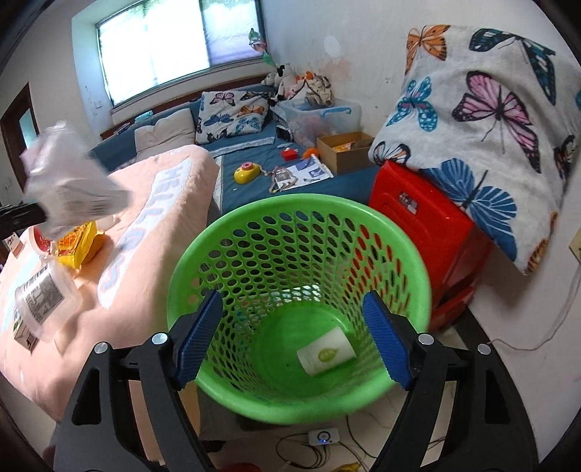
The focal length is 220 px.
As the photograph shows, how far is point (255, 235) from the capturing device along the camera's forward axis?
1.066 feet

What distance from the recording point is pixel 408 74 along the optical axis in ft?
1.469

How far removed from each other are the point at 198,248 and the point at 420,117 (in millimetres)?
549

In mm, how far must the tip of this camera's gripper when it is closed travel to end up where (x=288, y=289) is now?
285

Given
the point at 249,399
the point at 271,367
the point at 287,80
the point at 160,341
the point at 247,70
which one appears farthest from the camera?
the point at 247,70

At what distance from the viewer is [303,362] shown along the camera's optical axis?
1.030ft

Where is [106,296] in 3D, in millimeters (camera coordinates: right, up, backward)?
(-238, -79, -203)

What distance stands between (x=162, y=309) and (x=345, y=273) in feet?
0.871

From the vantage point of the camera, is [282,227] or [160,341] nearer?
[160,341]

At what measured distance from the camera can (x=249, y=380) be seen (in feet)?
0.780

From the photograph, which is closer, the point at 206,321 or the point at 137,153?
the point at 206,321

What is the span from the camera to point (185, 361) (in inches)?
2.46

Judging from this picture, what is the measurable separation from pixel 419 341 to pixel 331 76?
1.427 meters

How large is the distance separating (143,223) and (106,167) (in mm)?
2108

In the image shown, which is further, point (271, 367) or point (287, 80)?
point (287, 80)

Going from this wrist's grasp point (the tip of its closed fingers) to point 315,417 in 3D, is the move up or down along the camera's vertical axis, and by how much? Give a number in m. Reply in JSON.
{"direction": "down", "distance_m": 0.091}

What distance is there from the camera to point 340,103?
1087 millimetres

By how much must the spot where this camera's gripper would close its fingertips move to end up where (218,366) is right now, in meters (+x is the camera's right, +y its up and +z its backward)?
(-0.072, -0.090, -0.048)

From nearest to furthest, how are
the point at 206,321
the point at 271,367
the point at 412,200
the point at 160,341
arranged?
1. the point at 160,341
2. the point at 206,321
3. the point at 271,367
4. the point at 412,200

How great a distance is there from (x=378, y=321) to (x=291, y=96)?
5.463 feet

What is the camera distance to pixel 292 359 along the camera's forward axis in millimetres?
357

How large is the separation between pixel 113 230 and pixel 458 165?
63.8 centimetres

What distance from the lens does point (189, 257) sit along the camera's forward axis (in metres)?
0.239

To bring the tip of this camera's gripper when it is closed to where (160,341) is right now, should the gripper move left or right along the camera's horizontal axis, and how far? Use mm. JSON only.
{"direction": "left", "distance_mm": 50}

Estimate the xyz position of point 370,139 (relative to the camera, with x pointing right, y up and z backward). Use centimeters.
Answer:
(36.4, 44.9, -94.7)

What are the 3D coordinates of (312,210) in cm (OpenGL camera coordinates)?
(2.6, 3.2, -30.9)

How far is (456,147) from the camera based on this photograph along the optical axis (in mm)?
323
